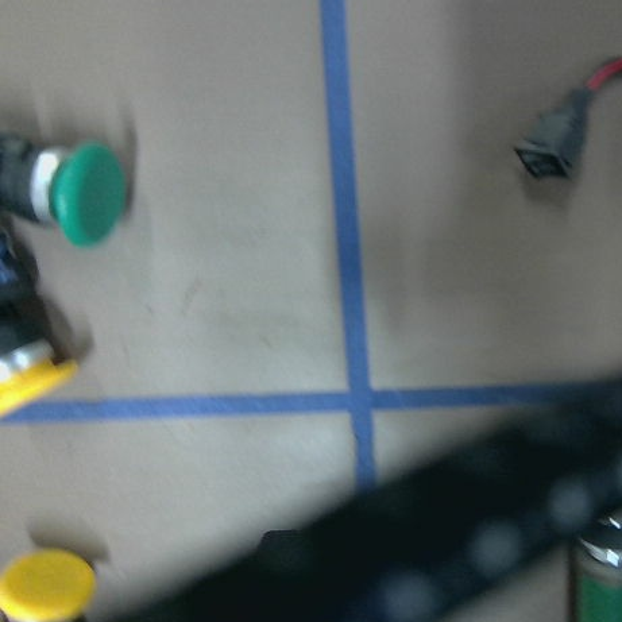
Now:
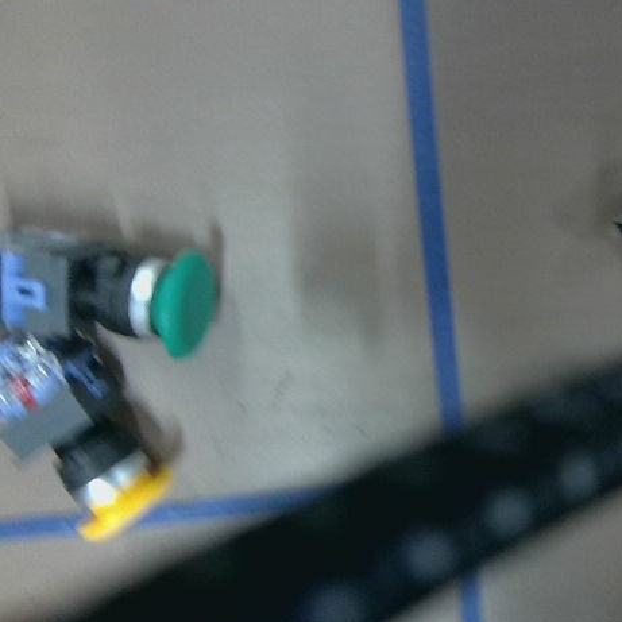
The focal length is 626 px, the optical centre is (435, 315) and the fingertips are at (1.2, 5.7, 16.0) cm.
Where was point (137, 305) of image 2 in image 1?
[38, 189]
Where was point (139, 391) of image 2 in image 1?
[51, 288]
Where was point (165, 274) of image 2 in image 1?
[65, 161]
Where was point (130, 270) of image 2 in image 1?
[33, 155]
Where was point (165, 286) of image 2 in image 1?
[64, 173]
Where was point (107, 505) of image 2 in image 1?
[3, 382]
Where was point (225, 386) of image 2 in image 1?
[135, 288]
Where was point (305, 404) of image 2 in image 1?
[213, 312]
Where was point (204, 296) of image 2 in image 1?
[109, 191]
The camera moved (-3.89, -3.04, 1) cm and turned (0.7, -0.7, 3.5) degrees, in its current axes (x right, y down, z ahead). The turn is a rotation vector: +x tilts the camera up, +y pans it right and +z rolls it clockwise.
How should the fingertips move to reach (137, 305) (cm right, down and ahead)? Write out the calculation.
Match in image 1: (38, 189)
Lens distortion: small
Without the rotation = (38, 189) rotated by (-0.7, 0.7, -3.5) degrees = (43, 222)
Shift in x = 43 − 137 = -94 px
Pixels from centre = 43 − 435 = -392 px
Depth = (focal length × move right − pixels from centre × move ahead) ÷ shift = (626 × (-3.89) − (-392) × 1) ÷ (-94) = (-2435.14 − (-392)) ÷ (-94) = -2043.14 ÷ (-94) = 21.7 cm
Right of the camera = (x − centre x) × depth ÷ focal length = (137 − 435) × 21.7 ÷ 626 = -10.3 cm
Down from the camera = (y − centre y) × depth ÷ focal length = (305 − 315) × 21.7 ÷ 626 = -0.3 cm
From the fingertips = (right, down, depth) − fingertips = (-10.3, -0.3, 21.7) − (1.2, 5.7, 16.0) = (-11.5, -6.0, 5.7) cm
Between the fingers? no
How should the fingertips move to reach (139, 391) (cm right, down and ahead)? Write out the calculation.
Match in image 1: (51, 288)
Lens distortion: small
Without the rotation = (51, 288) rotated by (-0.7, 0.7, -3.5) degrees = (61, 319)
Shift in x = 61 − 139 = -78 px
Pixels from centre = 61 − 435 = -374 px
Depth = (focal length × move right − pixels from centre × move ahead) ÷ shift = (626 × (-3.89) − (-374) × 1) ÷ (-78) = (-2435.14 − (-374)) ÷ (-78) = -2061.14 ÷ (-78) = 26.4 cm
Right of the camera = (x − centre x) × depth ÷ focal length = (139 − 435) × 26.4 ÷ 626 = -12.5 cm
Down from the camera = (y − centre y) × depth ÷ focal length = (391 − 315) × 26.4 ÷ 626 = 3.2 cm
From the fingertips = (right, down, depth) − fingertips = (-12.5, 3.2, 26.4) − (1.2, 5.7, 16.0) = (-13.7, -2.5, 10.4) cm
Between the fingers? no
